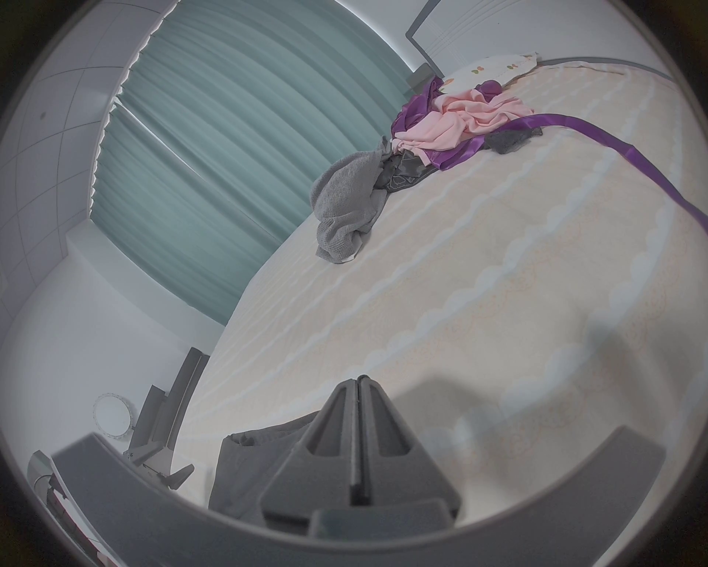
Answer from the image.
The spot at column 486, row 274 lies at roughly 0.125 meters from the camera.
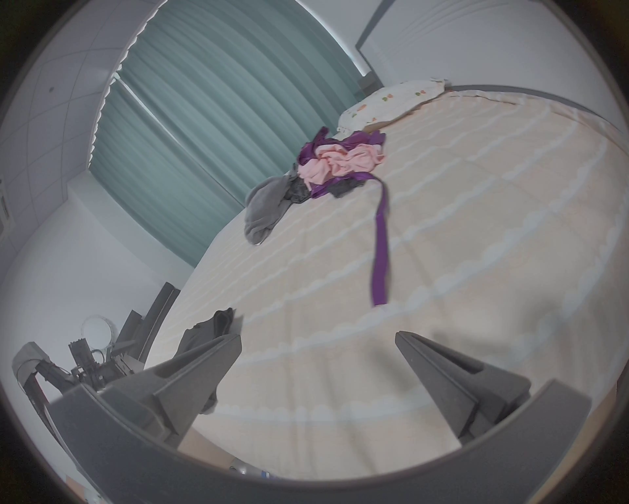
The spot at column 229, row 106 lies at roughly 1.095 meters from the camera.
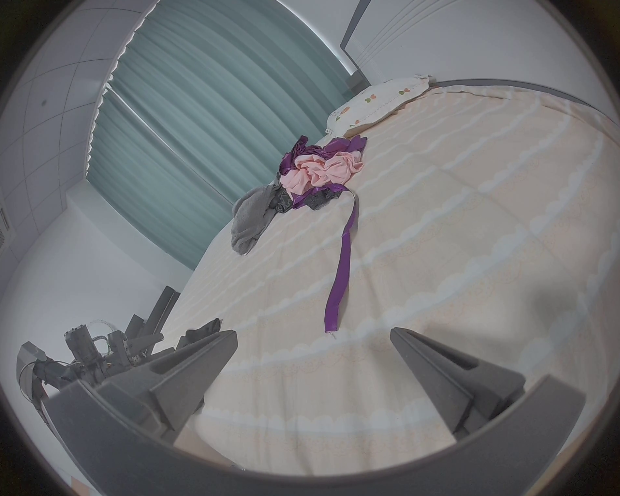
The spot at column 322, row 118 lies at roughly 1.243 meters from the camera.
